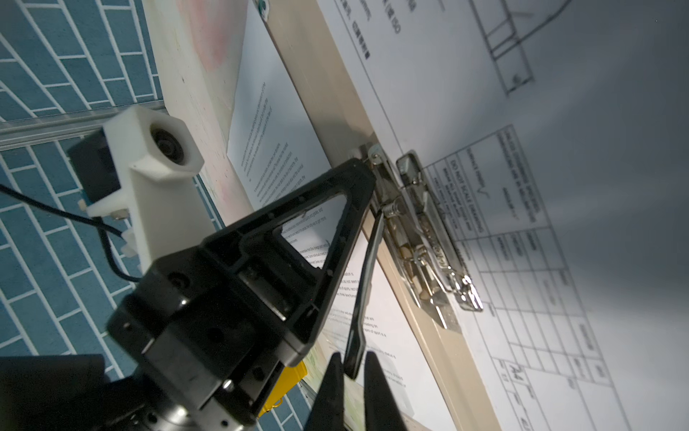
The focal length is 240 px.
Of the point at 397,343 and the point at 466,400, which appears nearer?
the point at 466,400

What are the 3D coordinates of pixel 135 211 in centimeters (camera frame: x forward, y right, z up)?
(12.0, -10.6, 0.6)

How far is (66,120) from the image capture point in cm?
50.2

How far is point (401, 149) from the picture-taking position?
10.4 centimetres

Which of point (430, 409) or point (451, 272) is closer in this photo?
point (451, 272)

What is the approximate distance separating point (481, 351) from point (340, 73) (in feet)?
0.464

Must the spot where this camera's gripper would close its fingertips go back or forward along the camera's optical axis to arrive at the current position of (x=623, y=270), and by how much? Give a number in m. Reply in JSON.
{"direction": "back", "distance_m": 0.028}

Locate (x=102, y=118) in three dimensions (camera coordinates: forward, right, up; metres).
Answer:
(0.536, -0.547, 0.219)

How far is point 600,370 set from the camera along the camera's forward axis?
0.080m

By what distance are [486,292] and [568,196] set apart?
4.8cm

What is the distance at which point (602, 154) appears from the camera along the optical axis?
0.060 meters

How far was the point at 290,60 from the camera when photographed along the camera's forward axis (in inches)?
5.40

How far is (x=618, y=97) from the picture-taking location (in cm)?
5.5

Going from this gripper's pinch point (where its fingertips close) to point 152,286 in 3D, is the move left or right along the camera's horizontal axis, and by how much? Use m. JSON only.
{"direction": "left", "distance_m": 0.072}

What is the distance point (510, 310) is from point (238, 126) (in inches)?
10.28

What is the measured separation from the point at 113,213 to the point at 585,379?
0.734 ft

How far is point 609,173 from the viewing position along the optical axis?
0.061 metres

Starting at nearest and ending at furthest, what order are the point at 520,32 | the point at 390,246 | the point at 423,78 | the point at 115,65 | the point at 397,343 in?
1. the point at 520,32
2. the point at 423,78
3. the point at 390,246
4. the point at 397,343
5. the point at 115,65

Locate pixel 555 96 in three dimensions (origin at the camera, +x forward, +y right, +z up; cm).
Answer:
(6.3, 5.4, 3.1)

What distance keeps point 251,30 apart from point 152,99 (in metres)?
0.605

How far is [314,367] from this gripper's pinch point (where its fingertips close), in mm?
405

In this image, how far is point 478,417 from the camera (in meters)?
0.140

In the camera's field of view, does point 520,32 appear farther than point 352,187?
No

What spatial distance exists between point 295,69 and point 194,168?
0.081 metres

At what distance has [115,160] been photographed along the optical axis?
0.123 m

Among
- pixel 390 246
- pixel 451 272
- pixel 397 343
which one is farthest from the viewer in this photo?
pixel 397 343

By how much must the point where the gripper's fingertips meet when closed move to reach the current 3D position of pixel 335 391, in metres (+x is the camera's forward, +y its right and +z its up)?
(-0.022, -0.003, 0.004)
